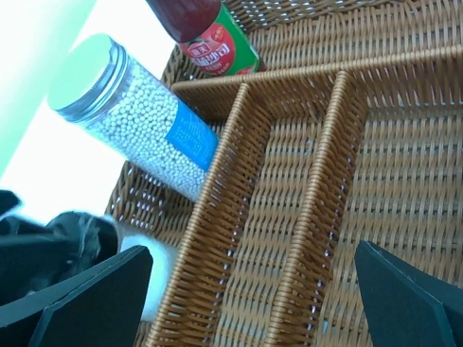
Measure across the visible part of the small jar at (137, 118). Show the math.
Actual size ≈ 5.4 cm
Endpoints: (117, 150), (161, 83)
Apparent size = √((161 - 117)² + (150 - 83)²) = 80 px
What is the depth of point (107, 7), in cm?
66.9
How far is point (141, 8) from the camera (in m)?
0.591
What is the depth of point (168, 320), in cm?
25.1
